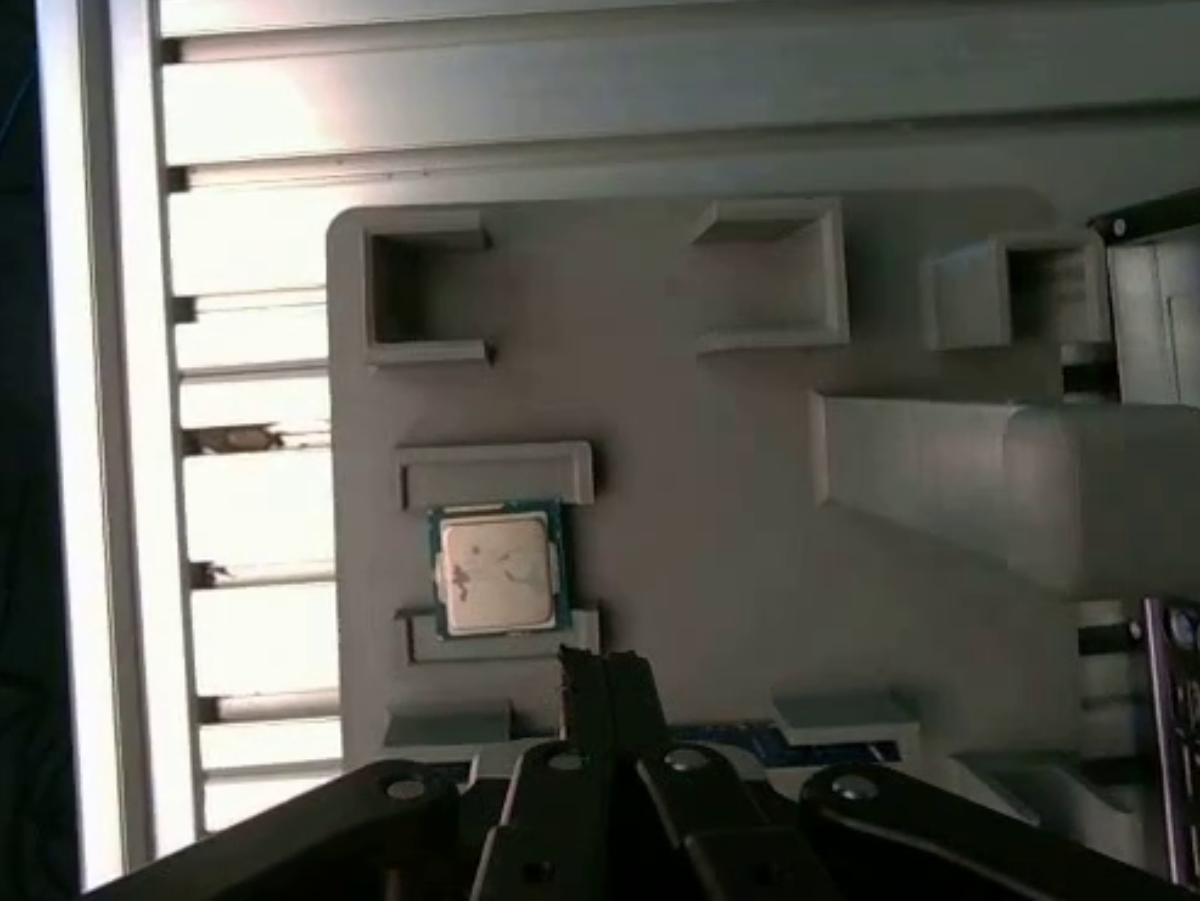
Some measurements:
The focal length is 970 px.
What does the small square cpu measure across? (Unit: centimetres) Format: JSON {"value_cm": 3.7}
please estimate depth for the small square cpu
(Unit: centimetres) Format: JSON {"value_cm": 26.8}
